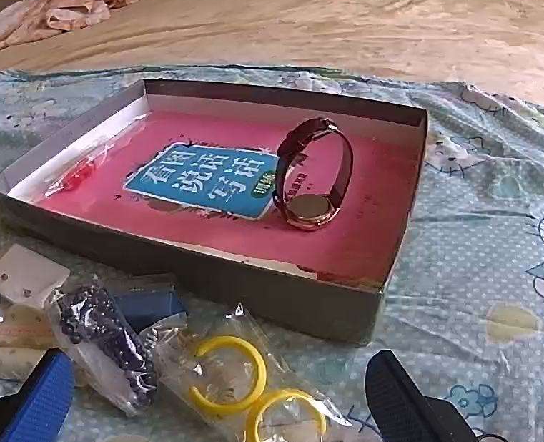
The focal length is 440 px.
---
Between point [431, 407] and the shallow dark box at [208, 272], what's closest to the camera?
point [431, 407]
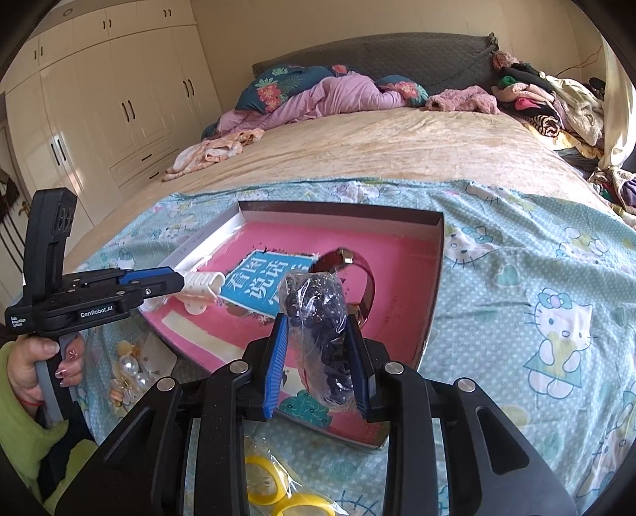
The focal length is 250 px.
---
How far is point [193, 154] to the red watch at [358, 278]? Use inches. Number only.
44.6
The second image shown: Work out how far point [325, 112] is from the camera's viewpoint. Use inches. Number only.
49.6
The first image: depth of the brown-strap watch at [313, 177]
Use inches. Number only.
13.4
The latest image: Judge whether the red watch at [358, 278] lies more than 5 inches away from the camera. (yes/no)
yes
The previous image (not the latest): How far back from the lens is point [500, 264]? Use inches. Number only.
10.1
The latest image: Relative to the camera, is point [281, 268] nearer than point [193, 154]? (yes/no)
yes
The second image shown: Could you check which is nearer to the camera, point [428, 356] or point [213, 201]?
point [428, 356]
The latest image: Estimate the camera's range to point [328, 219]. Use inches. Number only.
11.9
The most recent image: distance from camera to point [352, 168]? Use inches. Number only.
18.6
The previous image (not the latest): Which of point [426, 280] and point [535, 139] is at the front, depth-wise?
point [426, 280]
